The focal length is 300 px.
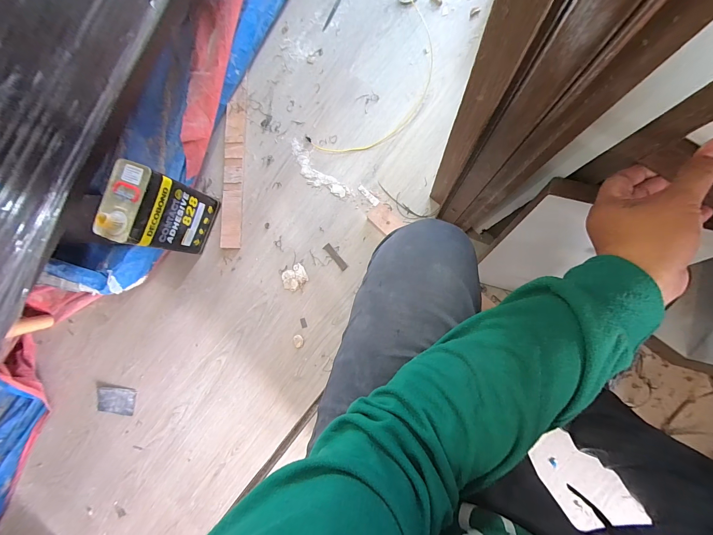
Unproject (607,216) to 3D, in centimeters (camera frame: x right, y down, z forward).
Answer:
(22.9, -4.6, 27.7)

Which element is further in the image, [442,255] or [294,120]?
[294,120]

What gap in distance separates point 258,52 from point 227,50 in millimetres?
83

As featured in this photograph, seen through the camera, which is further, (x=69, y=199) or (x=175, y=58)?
(x=175, y=58)

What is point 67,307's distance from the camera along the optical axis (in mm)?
910

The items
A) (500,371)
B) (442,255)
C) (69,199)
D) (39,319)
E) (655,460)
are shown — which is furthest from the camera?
(39,319)

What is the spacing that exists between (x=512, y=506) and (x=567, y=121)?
1.188 feet

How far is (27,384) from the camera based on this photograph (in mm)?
898

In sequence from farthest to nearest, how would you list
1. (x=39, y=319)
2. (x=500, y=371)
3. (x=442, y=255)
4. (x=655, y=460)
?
1. (x=39, y=319)
2. (x=655, y=460)
3. (x=442, y=255)
4. (x=500, y=371)

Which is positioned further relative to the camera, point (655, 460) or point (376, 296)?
point (655, 460)

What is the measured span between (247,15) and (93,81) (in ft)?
1.40

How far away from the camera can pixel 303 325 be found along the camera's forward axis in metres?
0.81

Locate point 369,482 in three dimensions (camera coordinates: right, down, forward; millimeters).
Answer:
(8, 134, 188)

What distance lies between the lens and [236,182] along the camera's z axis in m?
0.85

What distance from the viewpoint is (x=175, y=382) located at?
0.87 m

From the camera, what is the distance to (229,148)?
85.7 cm

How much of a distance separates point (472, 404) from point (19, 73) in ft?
3.16

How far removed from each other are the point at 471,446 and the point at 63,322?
3.981ft

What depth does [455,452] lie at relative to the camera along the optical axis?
0.719 feet

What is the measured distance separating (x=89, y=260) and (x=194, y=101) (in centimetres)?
57.3

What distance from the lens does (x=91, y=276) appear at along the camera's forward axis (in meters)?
0.84

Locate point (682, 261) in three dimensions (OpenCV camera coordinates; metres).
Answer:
(0.254, -0.005, 0.237)

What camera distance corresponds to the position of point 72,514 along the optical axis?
35.81 inches
